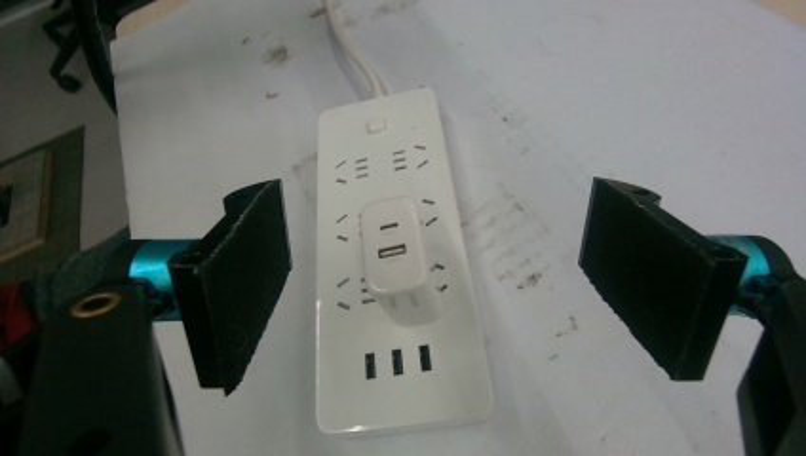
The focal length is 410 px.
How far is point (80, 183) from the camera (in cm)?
136.8
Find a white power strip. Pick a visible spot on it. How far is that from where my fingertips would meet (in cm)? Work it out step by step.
Where the fingertips would meet: pixel (435, 251), depth: about 11.2 cm
White power strip: pixel (402, 358), depth: about 20.4 cm
Forward = object depth - fingertip depth = 20.4 - 11.2 = 9.2 cm
Right of the fingertips: about -0.9 cm
Down from the fingertips: about 5.8 cm
Total distance = sqrt(forward^2 + right^2 + down^2) = sqrt(9.2^2 + (-0.9)^2 + 5.8^2) = 10.9 cm
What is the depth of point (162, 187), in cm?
34.3
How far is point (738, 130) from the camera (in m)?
0.258
